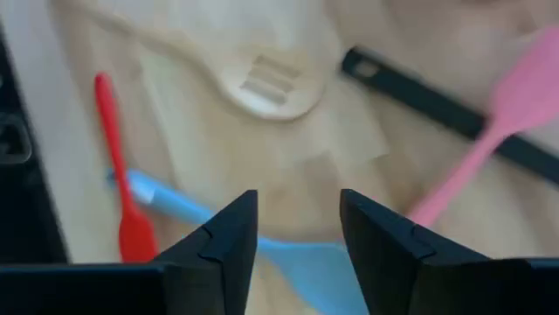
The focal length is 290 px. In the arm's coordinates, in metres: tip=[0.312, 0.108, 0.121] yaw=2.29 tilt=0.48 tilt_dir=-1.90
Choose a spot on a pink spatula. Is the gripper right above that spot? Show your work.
Pink spatula: at (525, 99)
Where the gripper would land: (331, 187)
Offset right in the picture ≈ 0.126 m
Offset up in the picture ≈ 0.059 m
Picture right, in the arm's axes = (cos(yaw), sin(yaw)) = (cos(2.29), sin(2.29)) = (-0.659, 0.752)
Picture up, in the arm's axes = (-sin(yaw), cos(yaw)) = (-0.752, -0.659)
Move = offset right × picture right + offset up × picture up = 0.126 × (-0.659, 0.752) + 0.059 × (-0.752, -0.659) = (-0.127, 0.056) m
New position = tip + move = (0.312, 0.108) + (-0.127, 0.056) = (0.185, 0.164) m
Length of the move = √((-0.127)² + 0.056²) = 0.139 m
Lined up (within 0.02 m)? 0.139 ≥ 0.02, so no
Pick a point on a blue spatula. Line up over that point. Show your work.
Blue spatula: at (313, 263)
Where the gripper would land: (331, 187)
Offset right in the picture ≈ -0.013 m
Offset up in the picture ≈ -0.059 m
Picture right, in the arm's axes = (cos(yaw), sin(yaw)) = (cos(2.29), sin(2.29)) = (-0.659, 0.752)
Picture up, in the arm's axes = (-sin(yaw), cos(yaw)) = (-0.752, -0.659)
Move = offset right × picture right + offset up × picture up = -0.013 × (-0.659, 0.752) + (-0.059) × (-0.752, -0.659) = (0.053, 0.029) m
New position = tip + move = (0.312, 0.108) + (0.053, 0.029) = (0.365, 0.137) m
Length of the move = √(0.053² + 0.029²) = 0.060 m
Lined up before moving (within 0.02 m)? 0.060 ≥ 0.02, so no
